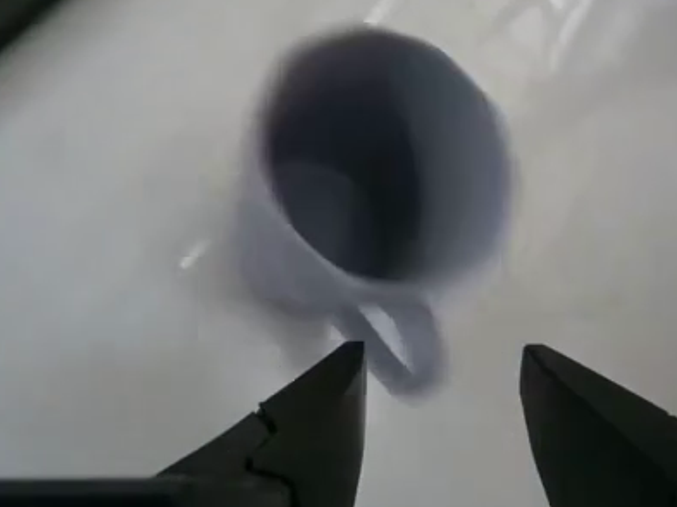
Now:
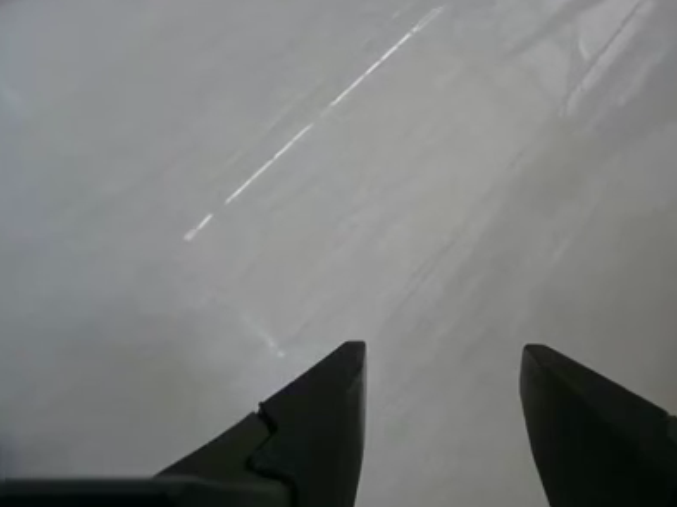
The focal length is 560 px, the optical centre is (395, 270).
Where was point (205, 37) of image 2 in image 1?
[145, 180]
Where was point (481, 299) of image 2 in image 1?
[499, 400]
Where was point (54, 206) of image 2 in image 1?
[4, 427]
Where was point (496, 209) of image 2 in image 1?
[501, 293]
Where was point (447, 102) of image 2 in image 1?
hidden
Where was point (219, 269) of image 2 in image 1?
hidden
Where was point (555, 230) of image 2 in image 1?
[567, 299]
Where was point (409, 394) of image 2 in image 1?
out of view
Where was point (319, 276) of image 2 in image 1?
hidden
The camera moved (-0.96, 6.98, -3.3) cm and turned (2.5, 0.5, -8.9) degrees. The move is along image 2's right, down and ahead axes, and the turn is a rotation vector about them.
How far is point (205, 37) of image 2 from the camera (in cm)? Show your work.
In image 1: (145, 180)
Lens distortion: small
Corrected for the turn = (145, 180) rotated by (-2.5, -0.5, 8.9) degrees = (156, 167)
Parallax in y = 167 - 37 = 130 px
Pixels from centre = 167 - 270 = -103 px
Depth = (focal length × move down - pixels from centre × move ahead) / parallax = (560 × 6.98 - (-103) × (-3.3)) / 130 = (3908.8 - 339.9) / 130 = 3568.9 / 130 = 27.5 cm
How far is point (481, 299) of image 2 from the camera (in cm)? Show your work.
In image 1: (499, 400)
Lens distortion: small
Corrected for the turn = (499, 400) rotated by (-2.5, -0.5, 8.9) degrees = (472, 440)
Parallax in y = 440 - 299 = 141 px
Pixels from centre = 440 - 270 = 170 px
Depth = (focal length × move down - pixels from centre × move ahead) / parallax = (560 × 6.98 - 170 × (-3.3)) / 141 = (3908.8 - (-561)) / 141 = 4469.8 / 141 = 31.7 cm
